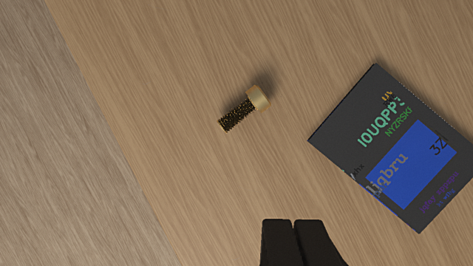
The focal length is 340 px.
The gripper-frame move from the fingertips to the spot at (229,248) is 25 mm to the left, 198 mm down and 262 mm forward.
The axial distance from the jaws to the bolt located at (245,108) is 277 mm.
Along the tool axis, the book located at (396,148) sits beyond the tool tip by 270 mm.
